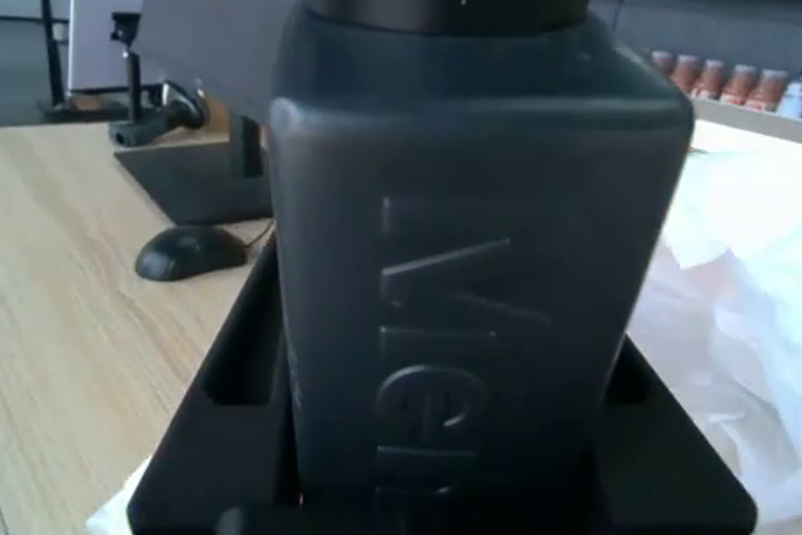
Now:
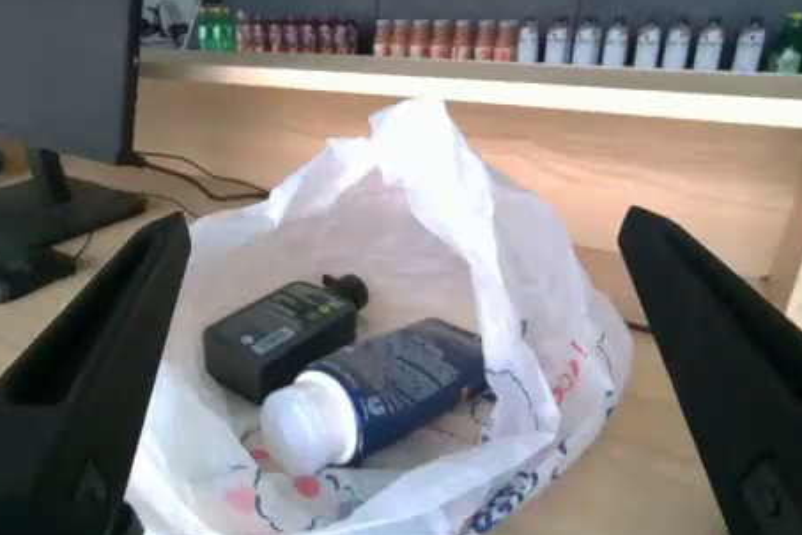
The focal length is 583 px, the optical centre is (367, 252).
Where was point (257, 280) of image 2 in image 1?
hidden
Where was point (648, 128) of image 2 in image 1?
out of view
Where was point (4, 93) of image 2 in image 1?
[224, 51]
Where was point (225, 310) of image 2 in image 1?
hidden
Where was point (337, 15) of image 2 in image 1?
hidden
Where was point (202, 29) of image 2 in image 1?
hidden
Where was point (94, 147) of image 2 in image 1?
hidden
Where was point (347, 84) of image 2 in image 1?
hidden
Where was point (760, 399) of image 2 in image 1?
on the gripper
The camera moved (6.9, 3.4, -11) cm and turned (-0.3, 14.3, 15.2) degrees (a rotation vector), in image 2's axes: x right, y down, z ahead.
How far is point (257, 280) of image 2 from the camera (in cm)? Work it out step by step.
Same point in image 1: hidden, so can't triangulate
Depth by eye ~ 45.7 cm
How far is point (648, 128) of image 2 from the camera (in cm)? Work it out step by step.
Same point in image 1: out of view, so can't triangulate
Depth by eye ~ 52.2 cm
